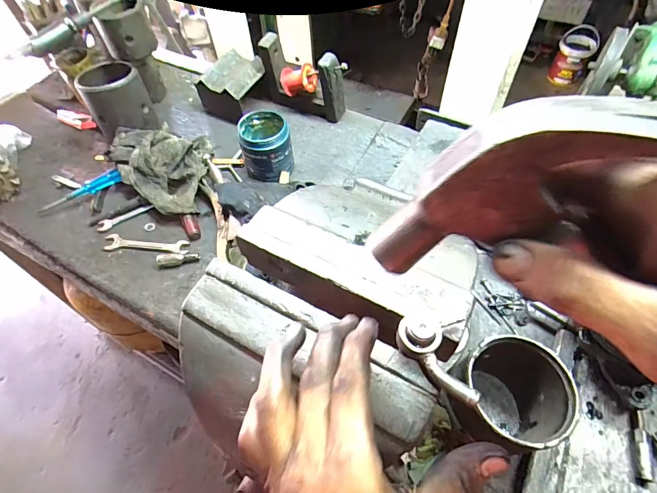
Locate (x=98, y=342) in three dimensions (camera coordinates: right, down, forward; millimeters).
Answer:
(-879, 369, 1446)

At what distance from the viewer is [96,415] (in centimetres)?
133.8

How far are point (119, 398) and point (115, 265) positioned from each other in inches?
35.56

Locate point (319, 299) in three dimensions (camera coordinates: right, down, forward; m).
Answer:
(-0.007, 0.045, 0.322)

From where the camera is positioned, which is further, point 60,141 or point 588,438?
point 60,141

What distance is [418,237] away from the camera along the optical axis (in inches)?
6.93

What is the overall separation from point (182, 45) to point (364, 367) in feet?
7.694

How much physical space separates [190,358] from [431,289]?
0.191 meters

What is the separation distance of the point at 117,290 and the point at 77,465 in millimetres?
1033

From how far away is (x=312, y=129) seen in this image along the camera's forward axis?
32.11 inches

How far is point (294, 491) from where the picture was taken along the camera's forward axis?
18.4cm

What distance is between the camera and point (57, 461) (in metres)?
1.257

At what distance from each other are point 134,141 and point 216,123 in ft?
0.589

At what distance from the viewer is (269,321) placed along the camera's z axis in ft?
0.915

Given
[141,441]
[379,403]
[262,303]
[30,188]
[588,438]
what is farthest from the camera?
[141,441]

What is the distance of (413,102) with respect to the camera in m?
1.103

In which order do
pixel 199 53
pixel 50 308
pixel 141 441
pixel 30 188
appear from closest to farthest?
pixel 30 188
pixel 141 441
pixel 50 308
pixel 199 53

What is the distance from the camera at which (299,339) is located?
23.9 centimetres

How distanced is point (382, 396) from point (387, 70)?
2.141 meters

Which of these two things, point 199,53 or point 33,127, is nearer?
point 33,127

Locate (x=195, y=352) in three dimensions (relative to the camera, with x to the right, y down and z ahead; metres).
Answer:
(-0.101, 0.081, 0.286)

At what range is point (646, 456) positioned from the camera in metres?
0.414

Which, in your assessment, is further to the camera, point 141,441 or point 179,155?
point 141,441
